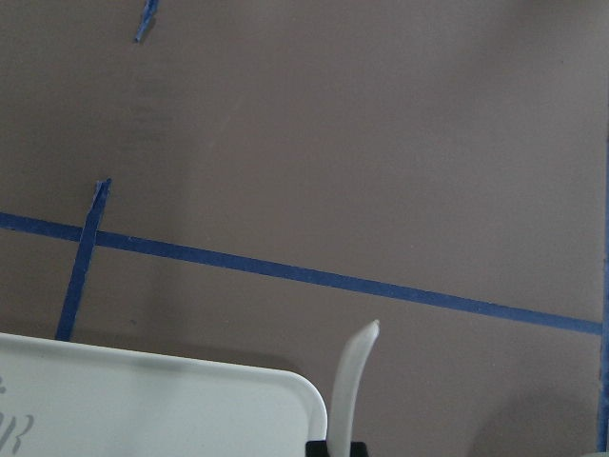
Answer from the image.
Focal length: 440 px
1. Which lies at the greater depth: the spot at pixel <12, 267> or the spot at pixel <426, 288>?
the spot at pixel <426, 288>
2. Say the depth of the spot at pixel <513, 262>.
0.349 meters
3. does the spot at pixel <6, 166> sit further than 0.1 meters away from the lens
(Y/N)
Y
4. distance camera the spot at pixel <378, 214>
0.336 meters
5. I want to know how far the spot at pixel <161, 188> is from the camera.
0.310 meters
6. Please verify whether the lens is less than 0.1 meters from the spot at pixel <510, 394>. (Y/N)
N
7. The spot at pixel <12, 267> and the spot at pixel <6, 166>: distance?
0.068 meters
